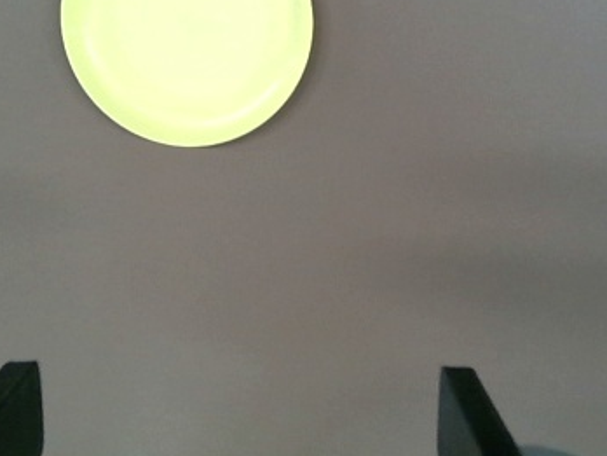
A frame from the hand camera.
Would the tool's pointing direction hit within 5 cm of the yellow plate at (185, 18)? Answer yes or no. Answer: No.
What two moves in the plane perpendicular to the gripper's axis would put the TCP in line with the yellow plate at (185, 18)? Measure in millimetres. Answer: It's 66 mm left and 108 mm up in the gripper's frame.
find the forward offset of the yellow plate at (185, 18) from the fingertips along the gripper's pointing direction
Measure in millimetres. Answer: Roughly 361 mm ahead of the tips.
